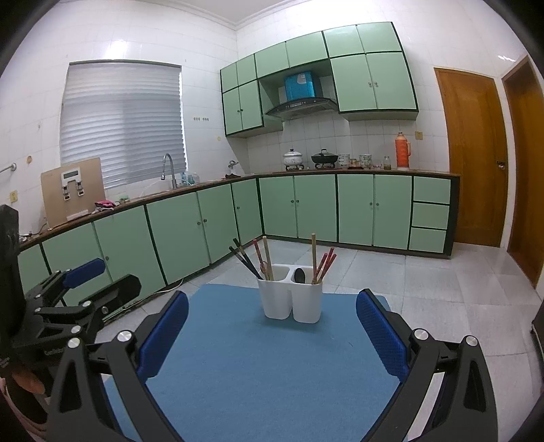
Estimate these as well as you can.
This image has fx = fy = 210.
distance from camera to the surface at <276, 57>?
70.9 inches
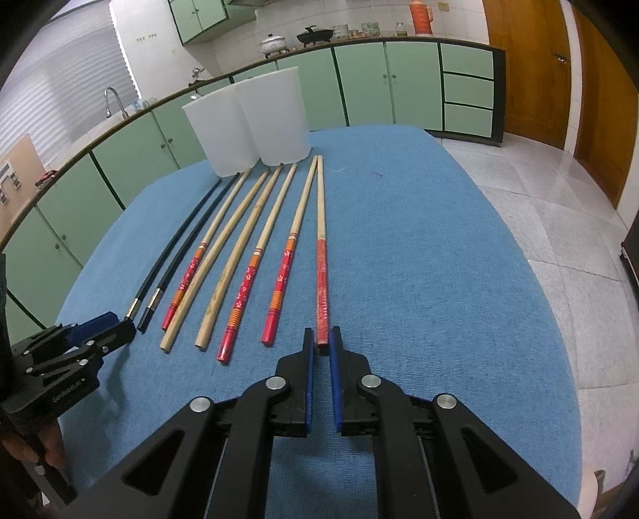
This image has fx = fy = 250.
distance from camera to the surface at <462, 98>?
44.8 inches
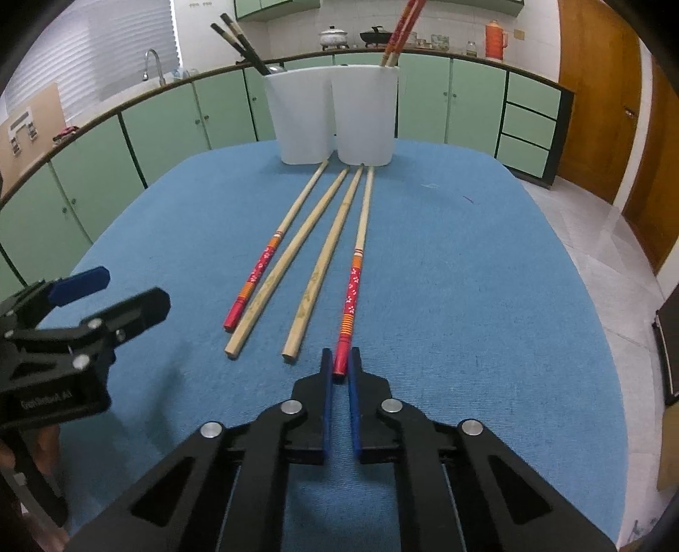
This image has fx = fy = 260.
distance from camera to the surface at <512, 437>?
3.5 inches
